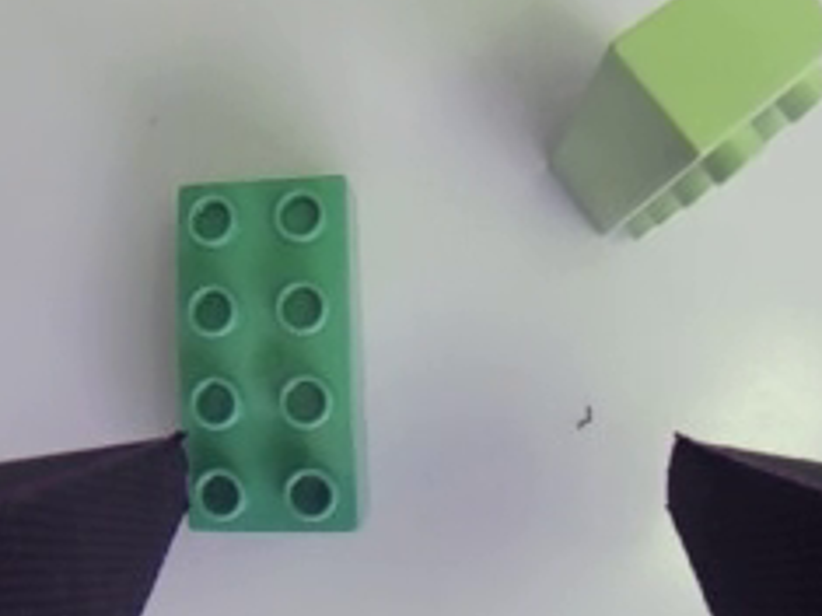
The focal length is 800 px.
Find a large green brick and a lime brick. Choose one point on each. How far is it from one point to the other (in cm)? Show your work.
Large green brick: at (267, 351), depth ≈ 13.4 cm
Lime brick: at (701, 92), depth ≈ 9.7 cm
Difference across the image ≈ 7.3 cm
Depth difference = 13.4 - 9.7 = 3.7 cm
Straight-line distance = sqrt(difference across the image^2 + depth difference^2) = sqrt(7.3^2 + 3.7^2) = 8.2 cm
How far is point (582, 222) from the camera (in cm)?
15.8
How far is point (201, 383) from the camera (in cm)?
13.1
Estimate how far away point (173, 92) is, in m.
0.163
